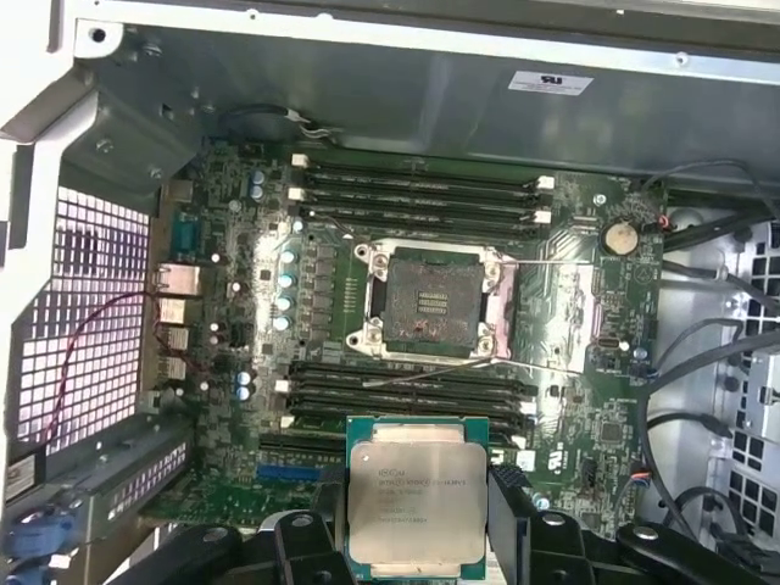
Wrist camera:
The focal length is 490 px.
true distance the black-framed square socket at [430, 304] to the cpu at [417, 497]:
16.4 cm
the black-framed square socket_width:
9.1 cm
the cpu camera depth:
15.0 cm
